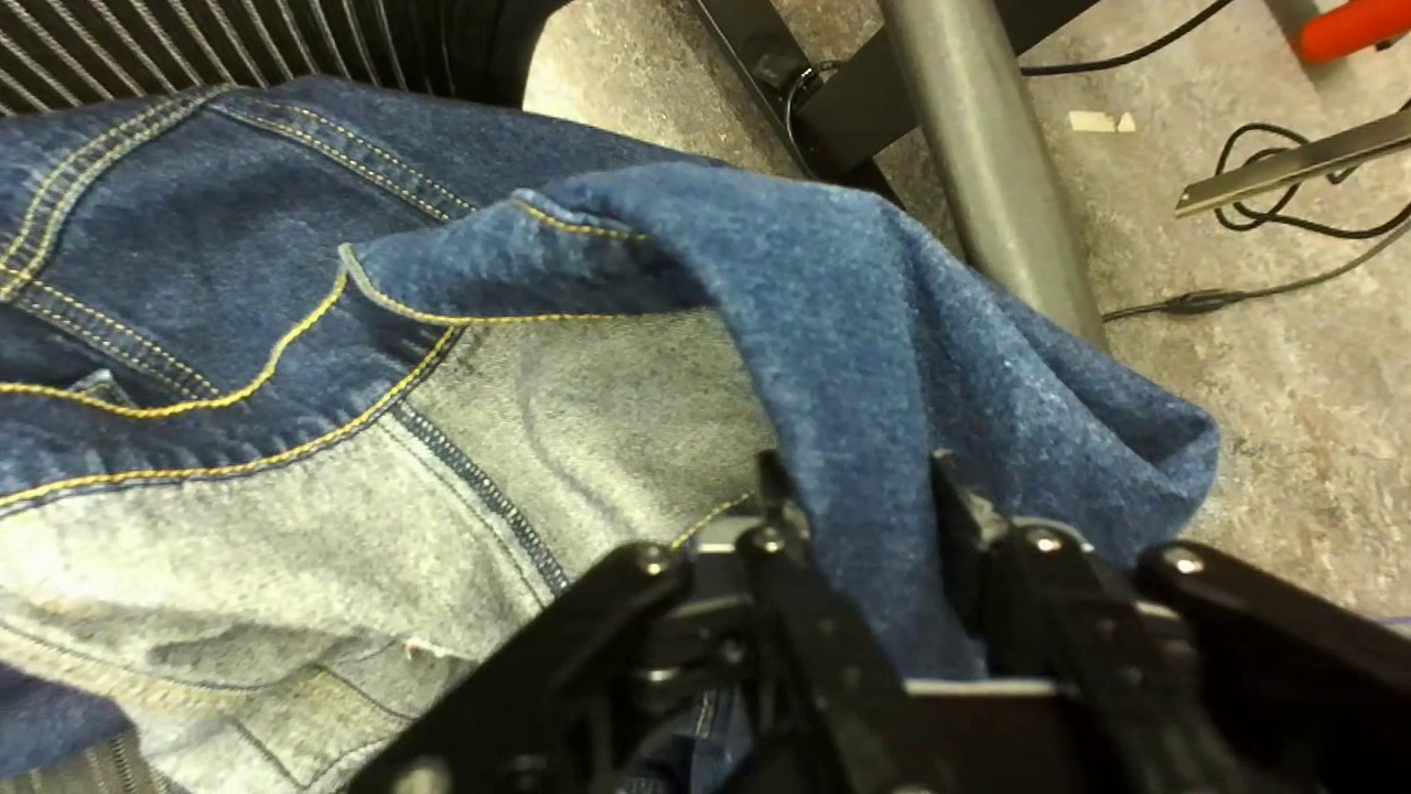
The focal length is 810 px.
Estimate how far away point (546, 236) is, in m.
0.158
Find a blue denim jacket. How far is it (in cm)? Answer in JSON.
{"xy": [335, 411], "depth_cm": 23.4}
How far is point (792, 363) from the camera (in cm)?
13.4
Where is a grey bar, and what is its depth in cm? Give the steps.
Location: (957, 62)
Endpoints: (946, 191), (1049, 155)
Apparent size = √((1049 − 946)² + (191 − 155)²) = 109 px
Real size ≈ 2.9 cm
Depth = focal length × real size / apparent size = 810 × 2.9 / 109 = 21.6 cm
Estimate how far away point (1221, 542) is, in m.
1.059
